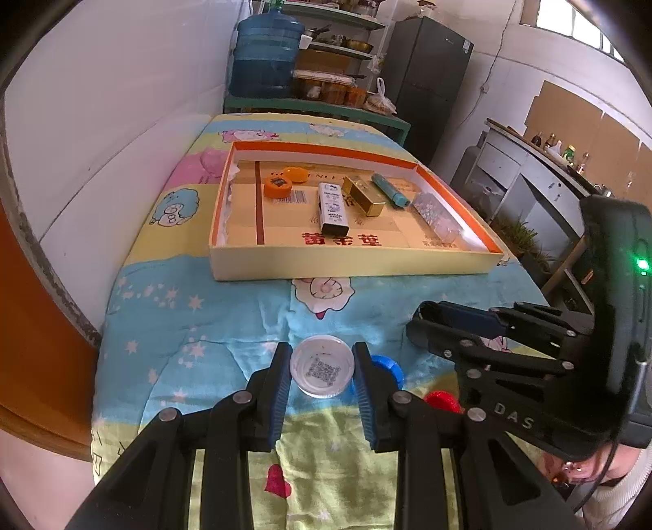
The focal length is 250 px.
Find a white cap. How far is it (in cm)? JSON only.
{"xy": [322, 366], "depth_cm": 11.3}
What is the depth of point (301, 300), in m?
0.175
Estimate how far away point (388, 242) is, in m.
0.244
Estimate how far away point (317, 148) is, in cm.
32.4
